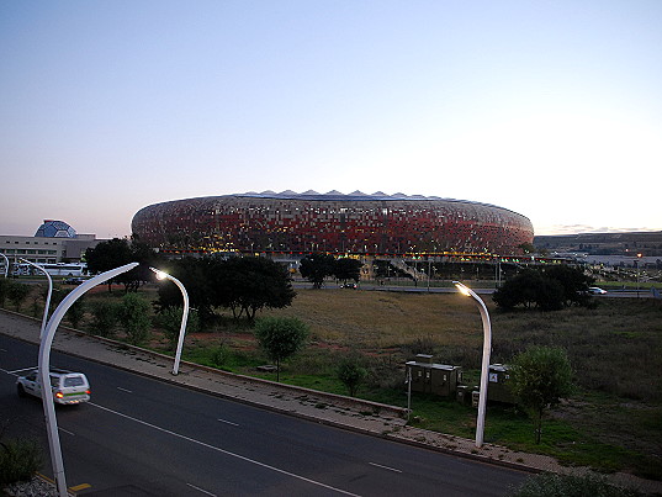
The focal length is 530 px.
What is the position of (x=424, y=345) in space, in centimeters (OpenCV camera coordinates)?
(549, 572, 3121)

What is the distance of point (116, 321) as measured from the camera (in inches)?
1244

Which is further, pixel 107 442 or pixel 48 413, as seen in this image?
pixel 107 442

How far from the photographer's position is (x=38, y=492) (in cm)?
1050

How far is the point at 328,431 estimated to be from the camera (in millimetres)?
16123

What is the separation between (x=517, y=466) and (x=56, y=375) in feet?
46.6

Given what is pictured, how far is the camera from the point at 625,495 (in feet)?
24.1

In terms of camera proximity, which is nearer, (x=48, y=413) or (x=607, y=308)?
(x=48, y=413)

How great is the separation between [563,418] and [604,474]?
5191 mm

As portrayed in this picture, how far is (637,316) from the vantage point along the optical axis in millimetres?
43963

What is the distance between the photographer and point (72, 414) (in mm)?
16501

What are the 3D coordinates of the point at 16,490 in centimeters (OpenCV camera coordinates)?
(-623, 479, 1052)

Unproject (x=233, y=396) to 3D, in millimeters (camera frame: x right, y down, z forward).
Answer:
(-3560, 5412, 19423)

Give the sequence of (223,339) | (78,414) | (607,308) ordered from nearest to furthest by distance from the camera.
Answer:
(78,414) → (223,339) → (607,308)

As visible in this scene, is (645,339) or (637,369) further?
(645,339)

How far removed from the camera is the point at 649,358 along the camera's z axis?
2607cm

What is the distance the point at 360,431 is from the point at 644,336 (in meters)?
25.5

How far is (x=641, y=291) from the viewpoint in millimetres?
69392

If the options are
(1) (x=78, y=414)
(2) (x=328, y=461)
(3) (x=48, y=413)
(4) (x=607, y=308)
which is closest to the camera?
(3) (x=48, y=413)

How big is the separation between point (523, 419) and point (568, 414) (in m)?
1.89

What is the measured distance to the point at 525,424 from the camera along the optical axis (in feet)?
55.9

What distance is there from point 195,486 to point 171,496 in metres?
0.69

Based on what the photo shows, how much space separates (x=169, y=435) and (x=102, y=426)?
2230 millimetres
